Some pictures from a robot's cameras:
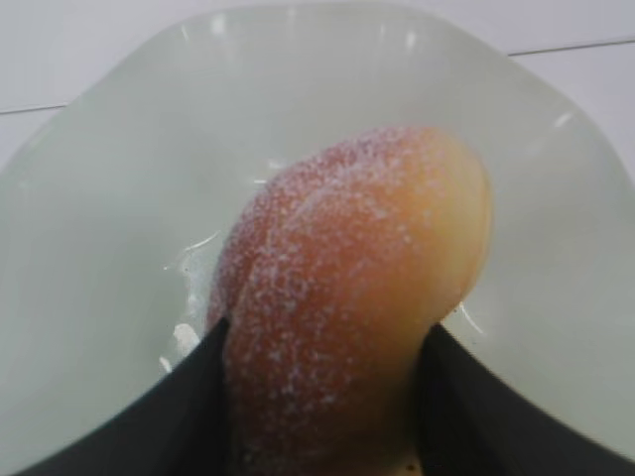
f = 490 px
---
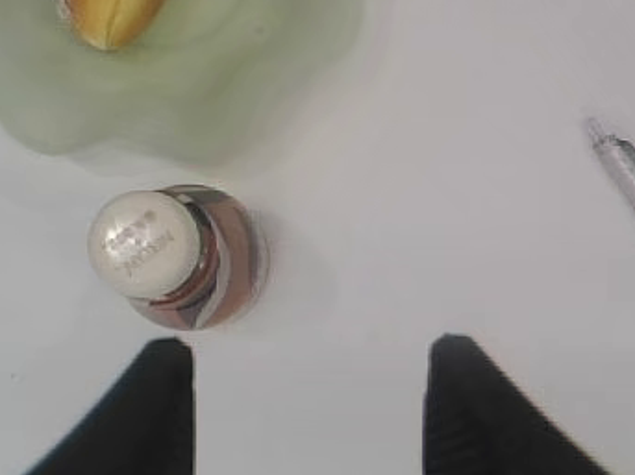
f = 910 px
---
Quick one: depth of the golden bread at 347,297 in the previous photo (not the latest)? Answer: Around 8.8 cm
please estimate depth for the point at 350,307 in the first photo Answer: Around 8.8 cm
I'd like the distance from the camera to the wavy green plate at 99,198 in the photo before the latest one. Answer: Around 16.8 cm
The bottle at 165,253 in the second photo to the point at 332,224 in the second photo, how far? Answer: Around 17.1 cm
